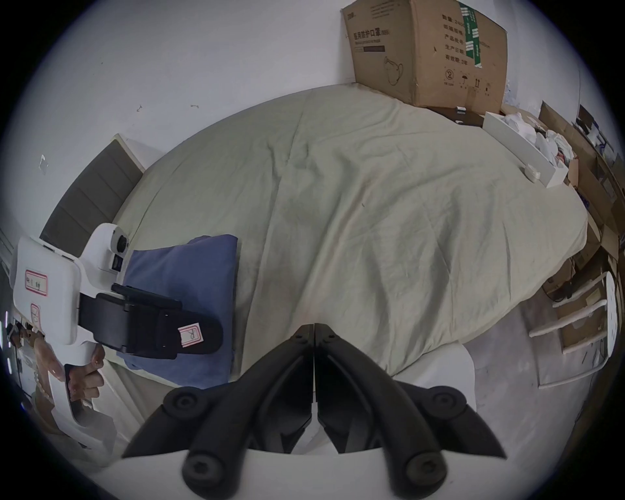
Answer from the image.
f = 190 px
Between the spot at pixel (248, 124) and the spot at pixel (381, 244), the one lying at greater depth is the spot at pixel (248, 124).
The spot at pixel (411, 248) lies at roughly 19.0 cm from the camera.
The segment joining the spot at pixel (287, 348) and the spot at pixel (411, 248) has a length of 17.3 cm.
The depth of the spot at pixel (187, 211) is 33.3 cm.
